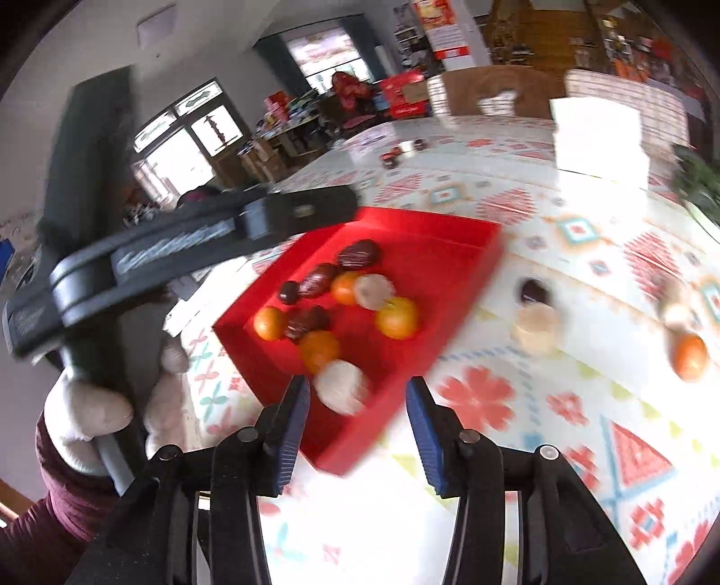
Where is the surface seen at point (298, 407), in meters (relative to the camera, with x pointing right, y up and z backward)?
(-0.022, -0.036, -0.098)

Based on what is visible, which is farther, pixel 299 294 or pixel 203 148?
pixel 203 148

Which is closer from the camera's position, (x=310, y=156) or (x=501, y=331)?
(x=501, y=331)

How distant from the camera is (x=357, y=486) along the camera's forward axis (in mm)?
157

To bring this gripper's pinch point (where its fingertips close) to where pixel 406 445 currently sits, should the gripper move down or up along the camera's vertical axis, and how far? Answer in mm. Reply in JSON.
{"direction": "down", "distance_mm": 52}

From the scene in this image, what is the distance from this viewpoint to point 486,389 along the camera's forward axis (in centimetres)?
16.5

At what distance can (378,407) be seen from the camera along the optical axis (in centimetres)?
15.9

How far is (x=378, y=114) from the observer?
289.2 centimetres

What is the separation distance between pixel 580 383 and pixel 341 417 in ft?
0.567

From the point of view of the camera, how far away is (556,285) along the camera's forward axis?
0.184 metres

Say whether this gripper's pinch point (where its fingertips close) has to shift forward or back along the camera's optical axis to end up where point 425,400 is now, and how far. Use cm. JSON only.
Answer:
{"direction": "back", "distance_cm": 3.4}

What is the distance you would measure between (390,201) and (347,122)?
11.338 ft

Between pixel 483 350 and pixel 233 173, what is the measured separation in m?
5.393

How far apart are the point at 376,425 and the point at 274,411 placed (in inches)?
3.54

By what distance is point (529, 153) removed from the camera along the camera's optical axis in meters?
0.330

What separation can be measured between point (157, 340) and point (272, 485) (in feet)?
0.287

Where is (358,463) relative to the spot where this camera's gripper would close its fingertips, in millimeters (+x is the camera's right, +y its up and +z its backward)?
(1, -67, -39)

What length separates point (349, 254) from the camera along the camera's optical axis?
28.4 centimetres

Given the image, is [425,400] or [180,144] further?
[180,144]

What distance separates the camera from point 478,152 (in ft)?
1.277

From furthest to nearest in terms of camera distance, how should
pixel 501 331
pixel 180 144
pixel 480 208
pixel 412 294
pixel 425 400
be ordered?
pixel 180 144
pixel 480 208
pixel 412 294
pixel 501 331
pixel 425 400

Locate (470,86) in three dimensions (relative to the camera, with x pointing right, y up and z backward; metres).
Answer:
(0.375, 0.738, -0.624)

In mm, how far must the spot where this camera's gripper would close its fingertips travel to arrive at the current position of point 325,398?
58

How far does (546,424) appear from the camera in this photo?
0.130m

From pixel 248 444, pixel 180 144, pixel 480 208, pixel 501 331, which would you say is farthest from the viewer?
pixel 180 144

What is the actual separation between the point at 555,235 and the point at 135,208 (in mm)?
4331

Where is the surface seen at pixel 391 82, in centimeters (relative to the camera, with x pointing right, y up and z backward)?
(35.4, 227.6, -203.6)
